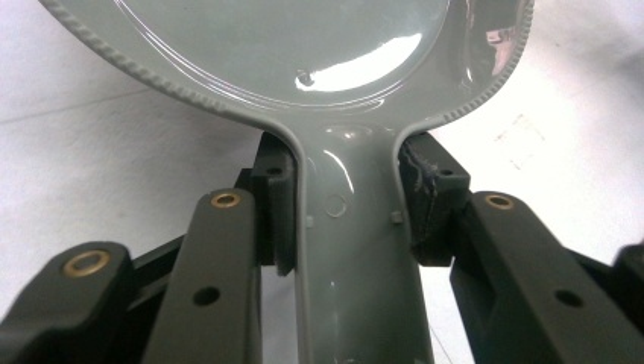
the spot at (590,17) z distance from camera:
321 millimetres
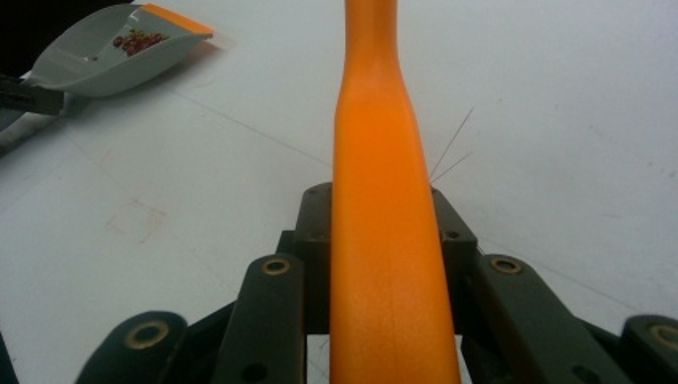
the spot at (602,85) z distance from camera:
199 millimetres
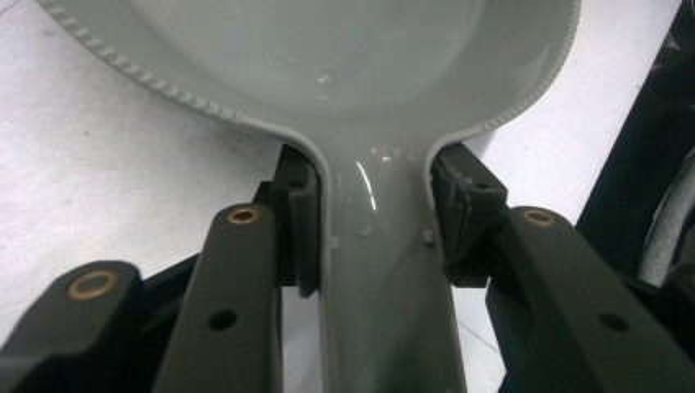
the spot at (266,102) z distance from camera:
107 millimetres
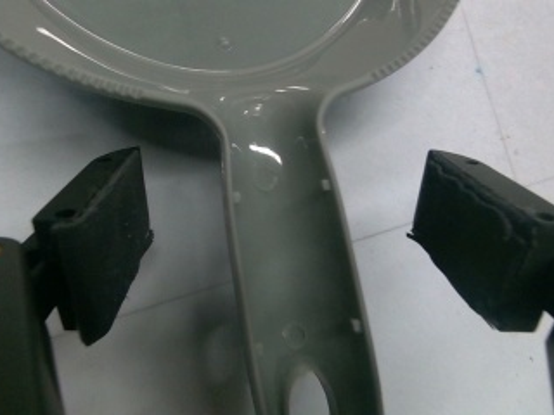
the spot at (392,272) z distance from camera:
133 millimetres
